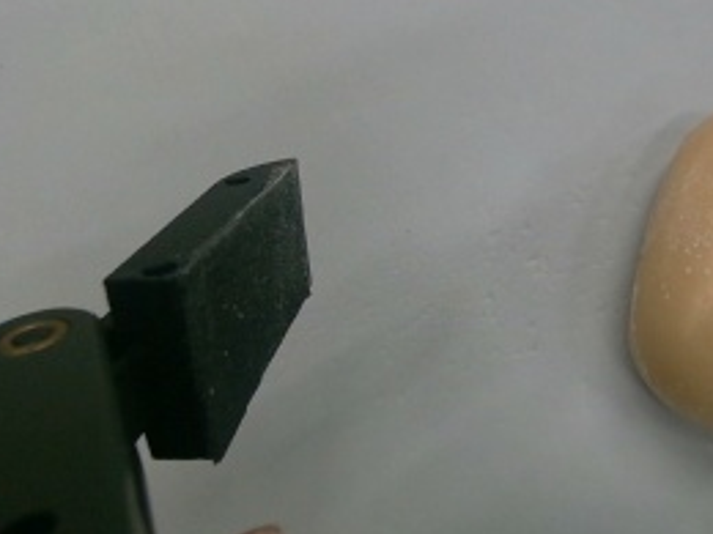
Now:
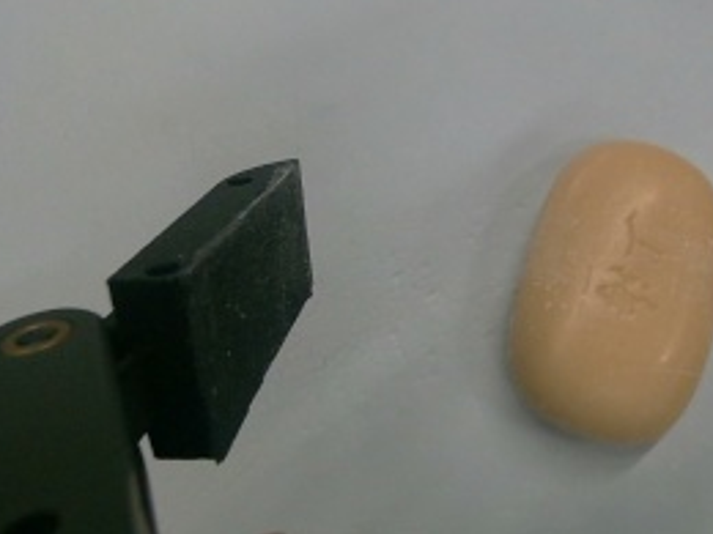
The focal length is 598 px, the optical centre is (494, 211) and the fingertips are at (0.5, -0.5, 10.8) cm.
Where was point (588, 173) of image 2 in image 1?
out of view
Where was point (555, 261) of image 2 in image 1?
[694, 223]
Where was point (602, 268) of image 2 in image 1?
out of view
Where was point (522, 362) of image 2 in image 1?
[652, 335]
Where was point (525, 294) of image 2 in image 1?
[656, 258]
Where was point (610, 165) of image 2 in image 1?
out of view
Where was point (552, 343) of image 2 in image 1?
[691, 313]
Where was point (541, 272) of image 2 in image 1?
[678, 234]
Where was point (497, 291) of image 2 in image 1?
[607, 263]
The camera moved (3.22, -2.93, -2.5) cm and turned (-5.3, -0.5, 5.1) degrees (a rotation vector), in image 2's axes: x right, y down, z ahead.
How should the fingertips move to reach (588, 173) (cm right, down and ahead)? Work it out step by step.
Same point in image 1: out of view, so can't triangulate
Estimated depth ≈ 18.4 cm
Right of the camera = (x − centre x) × depth / focal length = (588 − 494) × 18.4 / 598 = 2.9 cm
Down from the camera = (y − centre y) × depth / focal length = (173 − 211) × 18.4 / 598 = -1.2 cm
Offset = (right, down, depth) − fingertips = (2.9, -1.2, 18.4) − (0.5, -0.5, 10.8) = (2.4, -0.7, 7.6) cm
Between the fingers? no
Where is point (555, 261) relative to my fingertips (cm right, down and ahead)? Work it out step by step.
Same point in image 1: (694, 223)
Lens distortion: small
With the camera's turn undone = (694, 223) rotated by (5.3, 0.5, -5.1) degrees = (698, 149)
Parallax in x = 698 − 555 = 143 px
Pixels from centre = 698 − 494 = 204 px
Depth = (focal length × move right − pixels from centre × move ahead) / parallax = (598 × 3.22 − 204 × (-2.5)) / 143 = (1925.56 − (-510)) / 143 = 2435.56 / 143 = 17.0 cm
Right of the camera = (x − centre x) × depth / focal length = (555 − 494) × 17.0 / 598 = 1.7 cm
Down from the camera = (y − centre y) × depth / focal length = (261 − 211) × 17.0 / 598 = 1.4 cm
Offset = (right, down, depth) − fingertips = (1.7, 1.4, 17.0) − (0.5, -0.5, 10.8) = (1.2, 1.9, 6.2) cm
Between the fingers? no
